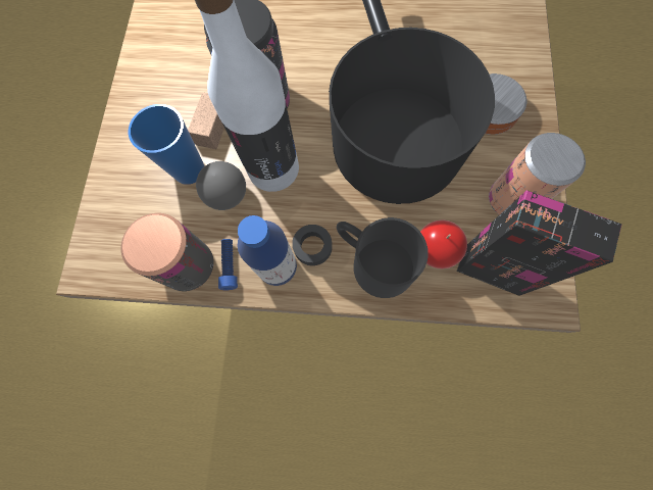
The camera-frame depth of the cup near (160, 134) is five hundred thirty-two millimetres.
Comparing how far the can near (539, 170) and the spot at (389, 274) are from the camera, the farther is the spot at (389, 274).
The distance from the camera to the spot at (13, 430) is one thousand one hundred nine millimetres.
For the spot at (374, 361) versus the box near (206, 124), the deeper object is the spot at (374, 361).
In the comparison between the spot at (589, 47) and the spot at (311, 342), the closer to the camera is the spot at (311, 342).
